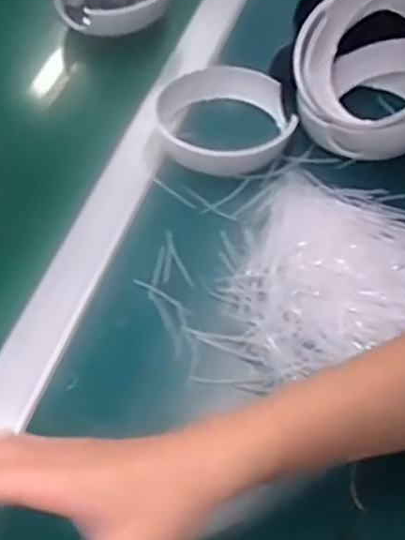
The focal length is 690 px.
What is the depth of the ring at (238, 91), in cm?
58.5
